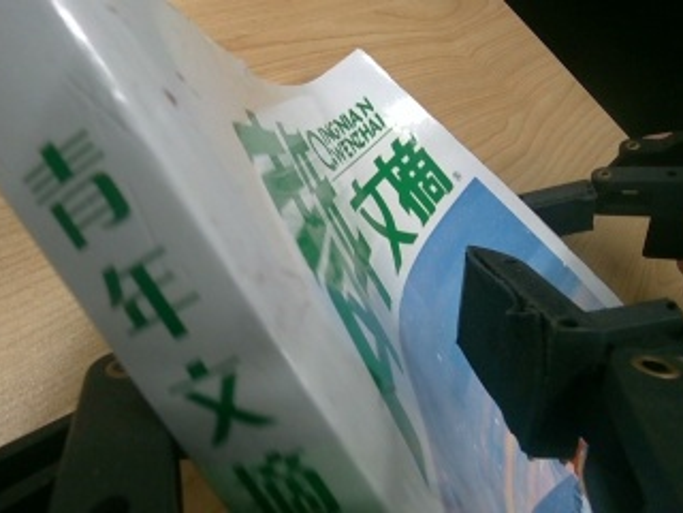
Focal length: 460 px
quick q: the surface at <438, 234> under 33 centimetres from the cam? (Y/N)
Y
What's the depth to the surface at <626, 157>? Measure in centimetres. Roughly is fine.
~21 centimetres
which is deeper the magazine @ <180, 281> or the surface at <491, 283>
the surface at <491, 283>
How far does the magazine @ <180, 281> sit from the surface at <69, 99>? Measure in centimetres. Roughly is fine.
~2 centimetres
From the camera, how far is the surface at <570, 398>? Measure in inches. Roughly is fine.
~3 inches
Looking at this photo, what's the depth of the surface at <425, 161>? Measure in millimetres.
~202 millimetres
